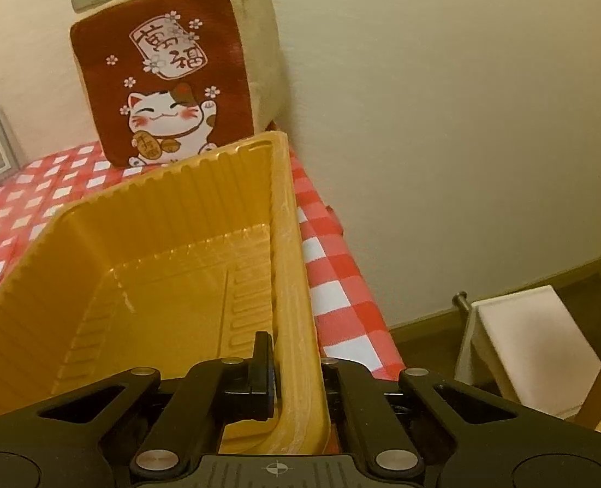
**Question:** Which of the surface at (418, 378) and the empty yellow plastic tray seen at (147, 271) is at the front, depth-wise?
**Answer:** surface at (418, 378)

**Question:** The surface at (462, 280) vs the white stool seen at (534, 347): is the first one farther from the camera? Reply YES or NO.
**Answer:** YES

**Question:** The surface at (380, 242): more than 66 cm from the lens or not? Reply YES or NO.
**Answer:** YES

